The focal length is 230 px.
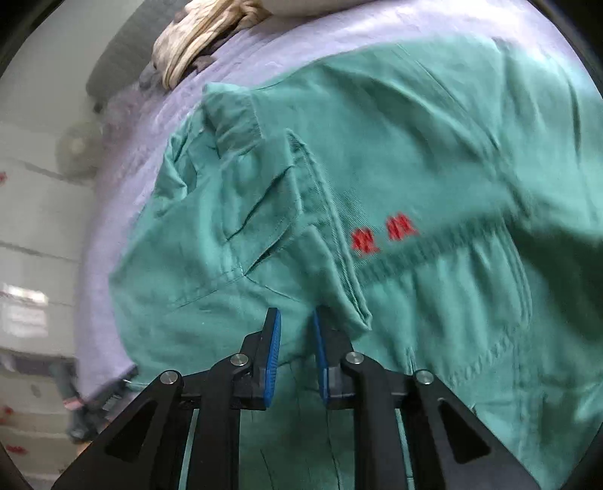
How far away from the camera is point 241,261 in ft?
0.42

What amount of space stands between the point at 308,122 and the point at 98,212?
77.9 cm

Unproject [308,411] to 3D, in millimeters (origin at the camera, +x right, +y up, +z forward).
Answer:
(7, -78, 97)

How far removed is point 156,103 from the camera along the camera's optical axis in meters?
0.48

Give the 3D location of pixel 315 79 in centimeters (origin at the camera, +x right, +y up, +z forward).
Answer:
(1.4, 12.1, 12.4)

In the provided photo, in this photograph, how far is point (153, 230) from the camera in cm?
18.9

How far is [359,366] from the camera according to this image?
0.222 ft

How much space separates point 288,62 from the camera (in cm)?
17.3

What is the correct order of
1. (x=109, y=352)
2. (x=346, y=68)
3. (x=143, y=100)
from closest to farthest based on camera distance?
(x=346, y=68), (x=109, y=352), (x=143, y=100)

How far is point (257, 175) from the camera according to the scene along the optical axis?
13.0 cm

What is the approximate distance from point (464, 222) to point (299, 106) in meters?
0.12

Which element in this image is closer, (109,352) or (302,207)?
(302,207)

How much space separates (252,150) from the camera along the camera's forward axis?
5.39 inches

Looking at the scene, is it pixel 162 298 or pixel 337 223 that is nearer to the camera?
pixel 337 223

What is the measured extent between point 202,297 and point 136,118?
888 millimetres

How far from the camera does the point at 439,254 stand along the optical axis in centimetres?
8.3

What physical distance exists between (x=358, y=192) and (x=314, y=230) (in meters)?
0.03
